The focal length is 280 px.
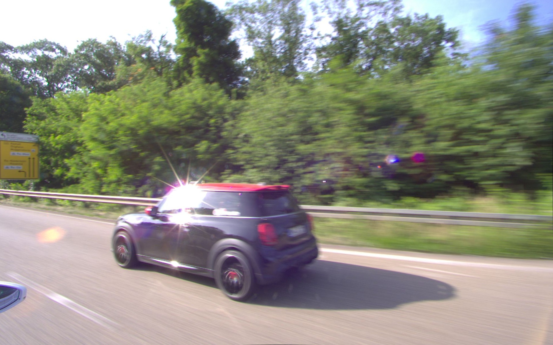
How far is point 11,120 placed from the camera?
29.9m

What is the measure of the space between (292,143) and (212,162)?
16.0ft

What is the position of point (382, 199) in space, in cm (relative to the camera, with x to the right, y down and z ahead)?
(410, 80, 1100)

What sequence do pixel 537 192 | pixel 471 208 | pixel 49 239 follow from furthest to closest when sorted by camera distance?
pixel 537 192, pixel 471 208, pixel 49 239

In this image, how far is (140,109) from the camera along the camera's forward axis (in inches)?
628

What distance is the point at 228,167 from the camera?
16239 millimetres

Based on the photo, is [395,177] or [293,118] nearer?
[395,177]

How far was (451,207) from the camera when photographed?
8975mm

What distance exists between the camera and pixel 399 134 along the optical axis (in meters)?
11.6

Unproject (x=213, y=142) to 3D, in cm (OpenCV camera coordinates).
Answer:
(-388, -210, 1738)

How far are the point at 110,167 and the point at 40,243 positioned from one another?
36.9ft

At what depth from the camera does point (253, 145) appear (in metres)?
16.0

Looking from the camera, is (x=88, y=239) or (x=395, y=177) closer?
(x=88, y=239)

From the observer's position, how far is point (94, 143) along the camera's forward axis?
53.4 feet

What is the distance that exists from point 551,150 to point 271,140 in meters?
10.7

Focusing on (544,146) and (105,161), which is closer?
(544,146)

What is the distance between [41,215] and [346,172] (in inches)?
492

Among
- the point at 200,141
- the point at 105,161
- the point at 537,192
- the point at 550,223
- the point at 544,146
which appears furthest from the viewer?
the point at 200,141

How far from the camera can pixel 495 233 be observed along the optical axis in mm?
6232

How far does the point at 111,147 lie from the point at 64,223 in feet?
22.6

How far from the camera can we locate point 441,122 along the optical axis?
1055 cm

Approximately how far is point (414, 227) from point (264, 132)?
25.5 feet

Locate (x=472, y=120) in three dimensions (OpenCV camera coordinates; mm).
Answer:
(7334, -2082, 10604)
